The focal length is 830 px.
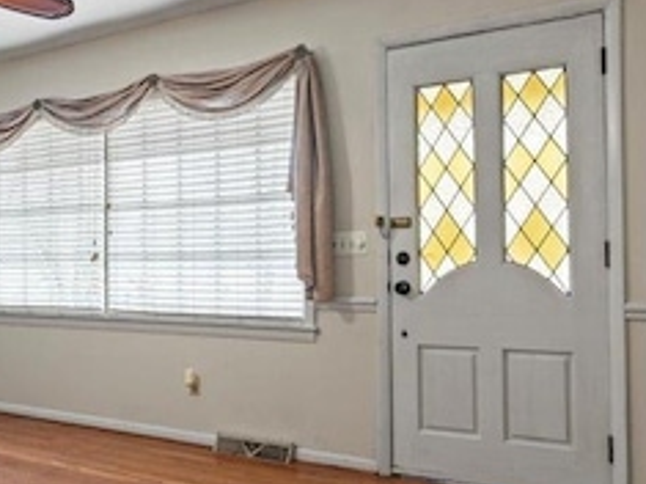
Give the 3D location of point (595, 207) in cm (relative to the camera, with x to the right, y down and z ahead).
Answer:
(113, -15, 398)

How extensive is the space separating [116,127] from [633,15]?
9.76 feet

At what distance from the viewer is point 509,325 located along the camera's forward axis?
4.12 m

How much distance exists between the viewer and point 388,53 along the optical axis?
14.5 feet

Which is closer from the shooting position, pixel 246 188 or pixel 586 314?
pixel 586 314

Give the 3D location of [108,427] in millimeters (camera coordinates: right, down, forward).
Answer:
(-1390, 1202, 5226)

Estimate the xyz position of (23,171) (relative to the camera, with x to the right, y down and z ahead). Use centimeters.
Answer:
(-218, -51, 577)

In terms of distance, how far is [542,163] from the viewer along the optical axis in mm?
4086

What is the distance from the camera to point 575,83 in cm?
401

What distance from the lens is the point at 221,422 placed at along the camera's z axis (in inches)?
190

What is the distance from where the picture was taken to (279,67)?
4616mm

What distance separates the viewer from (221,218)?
4.95 metres

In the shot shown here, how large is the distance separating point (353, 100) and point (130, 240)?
1.74 meters

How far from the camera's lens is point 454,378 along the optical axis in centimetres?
423

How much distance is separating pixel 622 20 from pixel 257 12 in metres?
1.88

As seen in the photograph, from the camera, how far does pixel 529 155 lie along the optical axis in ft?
13.5

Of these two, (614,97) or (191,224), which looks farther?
(191,224)

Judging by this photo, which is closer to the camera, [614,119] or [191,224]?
[614,119]

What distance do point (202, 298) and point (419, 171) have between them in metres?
1.52

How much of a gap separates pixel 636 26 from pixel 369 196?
4.53 ft

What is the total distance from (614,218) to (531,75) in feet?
2.43
